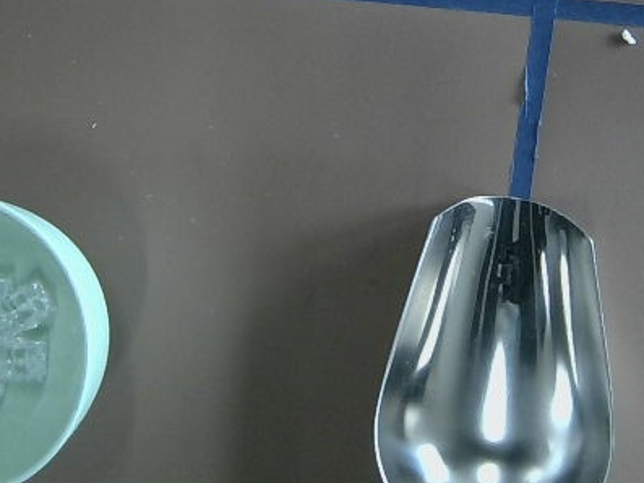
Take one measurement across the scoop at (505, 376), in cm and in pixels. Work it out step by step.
Physical span ≈ 9.4 cm
Edge pixels: (385, 376), (607, 376)
Span in the image = 607 - 385 = 222 px
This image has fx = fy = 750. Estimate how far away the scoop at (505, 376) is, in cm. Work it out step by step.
Depth = focal length · physical span / span in the image = 750 · 9.4 / 222 = 31.8 cm
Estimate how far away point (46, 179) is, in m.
0.39
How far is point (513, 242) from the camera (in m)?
0.33
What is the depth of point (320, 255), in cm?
36.3
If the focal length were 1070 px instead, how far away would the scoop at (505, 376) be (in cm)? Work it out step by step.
Depth = focal length · physical span / span in the image = 1070 · 9.4 / 222 = 45.3 cm
